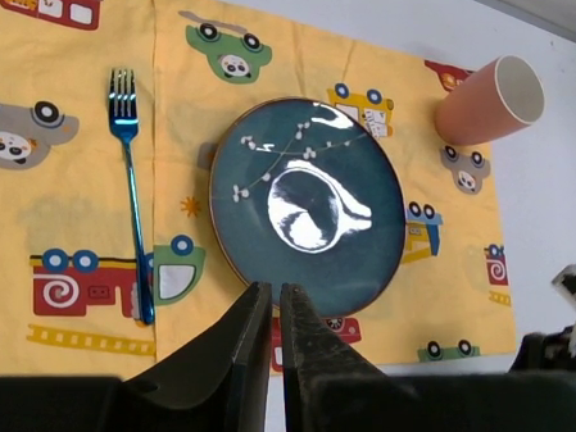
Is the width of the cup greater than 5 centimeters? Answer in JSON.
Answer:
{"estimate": true}
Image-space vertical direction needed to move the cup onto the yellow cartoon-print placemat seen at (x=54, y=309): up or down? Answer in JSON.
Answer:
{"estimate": "down"}
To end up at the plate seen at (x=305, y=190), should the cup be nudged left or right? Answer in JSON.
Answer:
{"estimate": "left"}
